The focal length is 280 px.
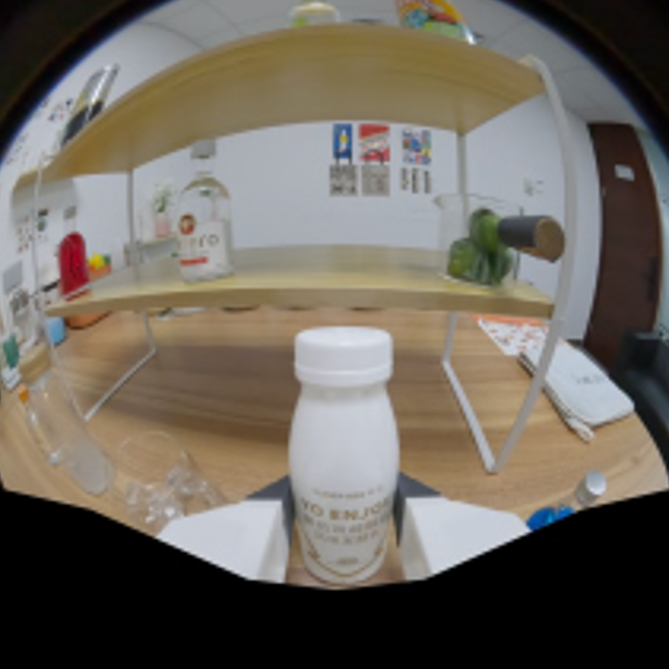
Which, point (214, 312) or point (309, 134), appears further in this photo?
point (309, 134)

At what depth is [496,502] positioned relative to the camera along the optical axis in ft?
0.552

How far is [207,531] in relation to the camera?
2.44 inches

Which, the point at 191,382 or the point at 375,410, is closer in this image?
the point at 375,410

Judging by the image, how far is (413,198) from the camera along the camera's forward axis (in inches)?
67.84

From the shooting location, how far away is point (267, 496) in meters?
0.092

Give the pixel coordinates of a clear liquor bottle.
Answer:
(204, 233)

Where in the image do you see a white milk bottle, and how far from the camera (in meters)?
(344, 458), 0.085 meters

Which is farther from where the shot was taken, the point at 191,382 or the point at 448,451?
the point at 191,382

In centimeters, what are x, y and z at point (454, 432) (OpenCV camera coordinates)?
(12.3, 10.0, 25.2)

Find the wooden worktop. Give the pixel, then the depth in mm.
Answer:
(267, 388), 329 mm

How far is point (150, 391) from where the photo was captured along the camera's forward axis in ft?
1.023

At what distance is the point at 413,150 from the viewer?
5.168 feet

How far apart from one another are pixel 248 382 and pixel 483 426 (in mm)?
286

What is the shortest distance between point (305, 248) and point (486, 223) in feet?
0.647

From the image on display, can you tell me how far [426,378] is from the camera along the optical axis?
344mm

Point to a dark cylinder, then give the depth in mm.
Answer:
[521, 229], 98 mm

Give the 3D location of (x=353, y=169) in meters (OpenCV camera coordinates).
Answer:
(0.130, -1.148, 1.678)

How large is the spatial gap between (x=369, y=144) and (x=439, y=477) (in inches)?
79.38

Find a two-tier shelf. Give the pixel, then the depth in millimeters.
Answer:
(321,277), 163 millimeters

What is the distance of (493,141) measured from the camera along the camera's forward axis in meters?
1.437

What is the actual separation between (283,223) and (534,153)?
2175mm
